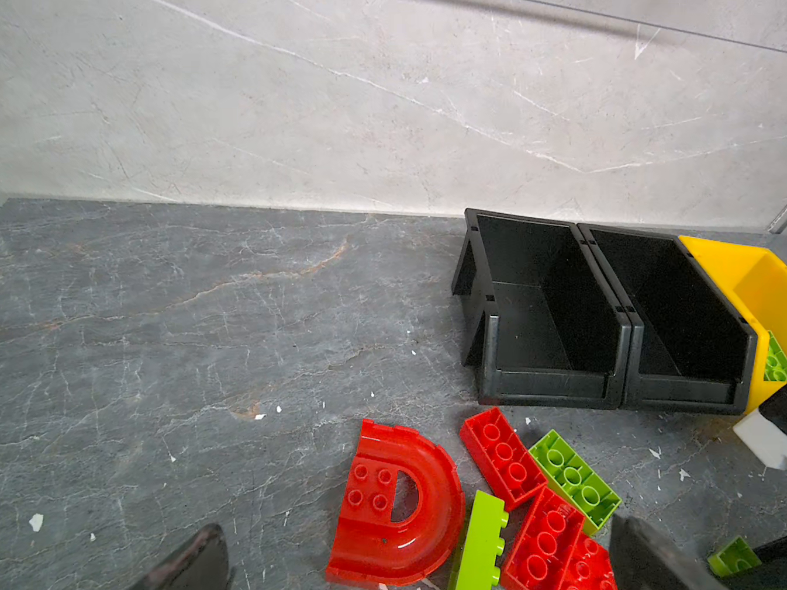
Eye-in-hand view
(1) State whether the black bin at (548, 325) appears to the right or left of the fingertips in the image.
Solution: right
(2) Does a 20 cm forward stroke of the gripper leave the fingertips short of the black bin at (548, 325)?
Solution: Yes.
